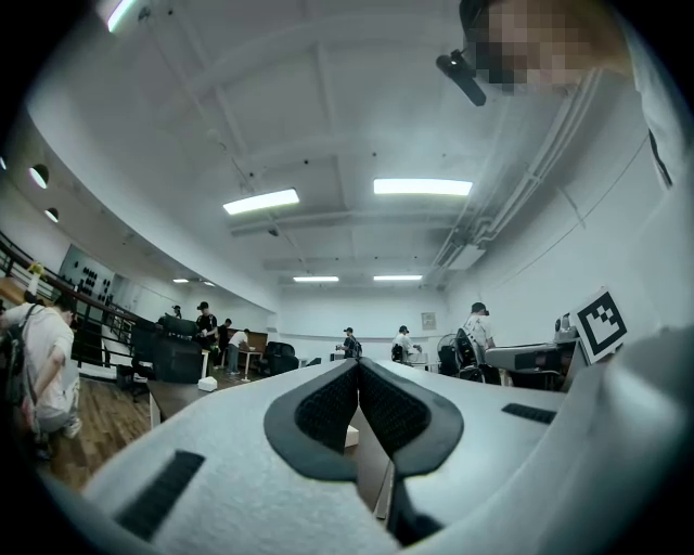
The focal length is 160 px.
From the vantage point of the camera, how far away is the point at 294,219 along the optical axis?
3021 mm

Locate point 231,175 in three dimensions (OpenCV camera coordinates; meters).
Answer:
(-2.120, -1.794, 2.193)

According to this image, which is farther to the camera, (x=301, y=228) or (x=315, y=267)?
(x=315, y=267)

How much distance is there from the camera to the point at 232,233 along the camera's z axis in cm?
333.7

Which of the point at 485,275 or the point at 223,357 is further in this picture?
the point at 223,357

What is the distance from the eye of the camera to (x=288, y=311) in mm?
5263

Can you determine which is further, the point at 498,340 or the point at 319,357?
the point at 319,357

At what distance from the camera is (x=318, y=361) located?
171.47 inches

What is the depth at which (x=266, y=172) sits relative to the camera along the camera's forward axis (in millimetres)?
2288

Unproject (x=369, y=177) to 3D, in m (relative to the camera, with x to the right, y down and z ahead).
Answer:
(0.257, -1.630, 2.405)

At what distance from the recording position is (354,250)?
406.4cm

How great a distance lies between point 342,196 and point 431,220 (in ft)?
5.693

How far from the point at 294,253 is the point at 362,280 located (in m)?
2.211

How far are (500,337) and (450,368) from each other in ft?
5.693

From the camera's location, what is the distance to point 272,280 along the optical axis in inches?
199.90

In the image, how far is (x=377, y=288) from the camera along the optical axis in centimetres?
531.9

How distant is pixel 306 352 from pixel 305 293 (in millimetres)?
1963
